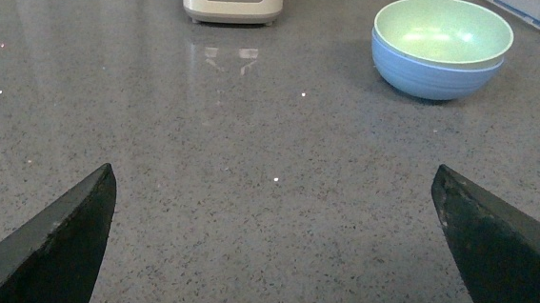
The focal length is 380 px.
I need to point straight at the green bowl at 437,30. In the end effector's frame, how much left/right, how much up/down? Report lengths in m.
right: 0.239, down: 0.090

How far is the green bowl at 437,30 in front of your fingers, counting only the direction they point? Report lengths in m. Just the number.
0.362

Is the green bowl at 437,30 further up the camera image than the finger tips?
yes

